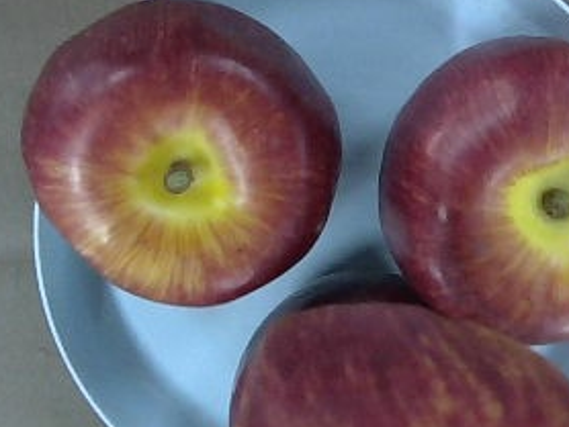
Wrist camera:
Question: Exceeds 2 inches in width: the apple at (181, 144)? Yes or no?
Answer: Yes.

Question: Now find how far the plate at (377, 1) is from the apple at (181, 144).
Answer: About 3.3 inches, straight-line.

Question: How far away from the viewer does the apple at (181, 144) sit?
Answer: Roughly 8.5 inches from the viewpoint.

